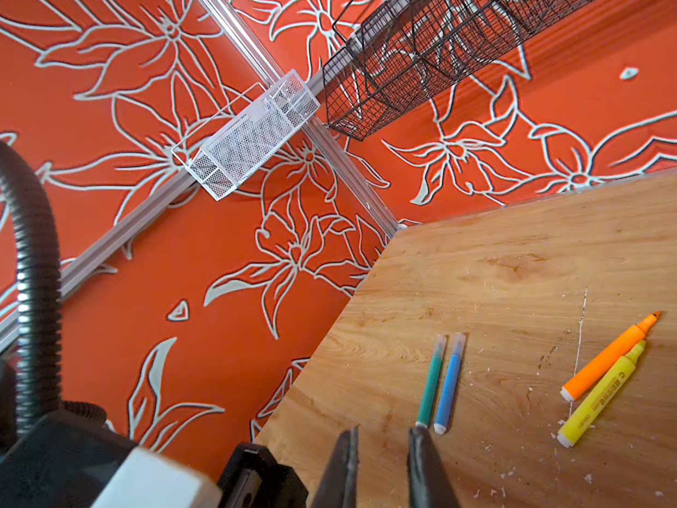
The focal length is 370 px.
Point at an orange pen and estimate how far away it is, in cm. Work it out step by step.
Pixel: (609, 356)
Edges: (564, 398), (644, 325)
Span in pixels = sqrt((644 - 564)^2 + (398 - 325)^2) = 108 px
Actual span ≈ 10.4 cm
Distance from the camera = focal length * actual span / span in pixels = 370 * 10.4 / 108 = 35.6 cm
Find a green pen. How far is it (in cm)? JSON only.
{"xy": [431, 381], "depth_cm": 50.2}
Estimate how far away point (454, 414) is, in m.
0.450
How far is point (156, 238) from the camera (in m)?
0.691
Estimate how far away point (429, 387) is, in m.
0.495
